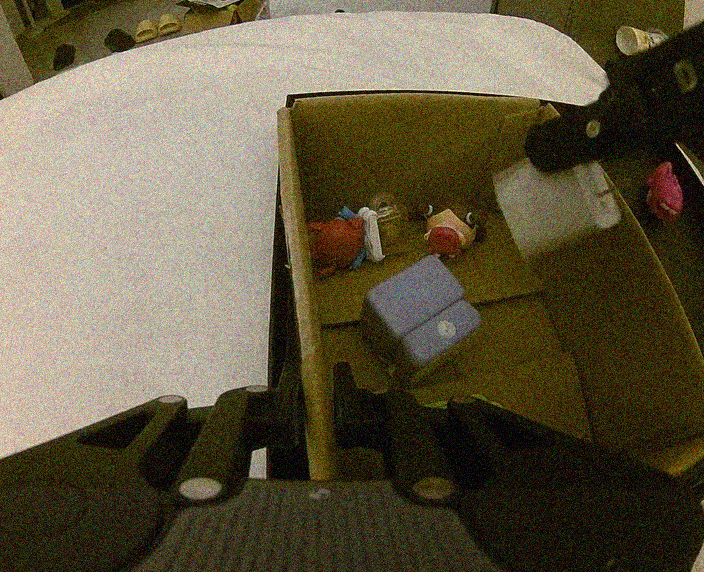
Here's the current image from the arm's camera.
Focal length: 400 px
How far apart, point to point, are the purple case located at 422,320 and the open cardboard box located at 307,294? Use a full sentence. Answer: The distance of the purple case located at 422,320 from the open cardboard box located at 307,294 is about 74 millimeters.
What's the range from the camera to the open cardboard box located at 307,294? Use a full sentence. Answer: The camera is separated from the open cardboard box located at 307,294 by 121 millimeters.
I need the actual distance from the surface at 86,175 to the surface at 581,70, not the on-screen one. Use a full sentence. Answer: Taking depth into account, the surface at 86,175 and the surface at 581,70 are 609 millimeters apart.
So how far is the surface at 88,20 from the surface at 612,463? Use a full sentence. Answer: The 3D distance between the surface at 88,20 and the surface at 612,463 comes to 2845 millimeters.
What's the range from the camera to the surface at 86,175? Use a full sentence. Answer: From the viewpoint of this photo, the surface at 86,175 is 298 millimeters away.
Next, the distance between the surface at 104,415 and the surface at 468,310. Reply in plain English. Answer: Straight-line distance, the surface at 104,415 to the surface at 468,310: 208 millimeters.
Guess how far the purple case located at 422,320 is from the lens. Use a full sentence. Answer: From the viewpoint of this photo, the purple case located at 422,320 is 178 millimeters away.
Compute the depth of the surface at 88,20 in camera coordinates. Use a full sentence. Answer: In this image, the depth of the surface at 88,20 is roughly 1655 millimeters.
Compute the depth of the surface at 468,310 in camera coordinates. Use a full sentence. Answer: From where the picture was taken, the surface at 468,310 is about 184 millimeters away.
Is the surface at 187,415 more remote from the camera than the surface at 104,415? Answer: No
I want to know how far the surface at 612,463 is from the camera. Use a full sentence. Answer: From the viewpoint of this photo, the surface at 612,463 is 60 millimeters away.
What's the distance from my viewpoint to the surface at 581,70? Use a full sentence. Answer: From the lens, the surface at 581,70 is about 427 millimeters away.
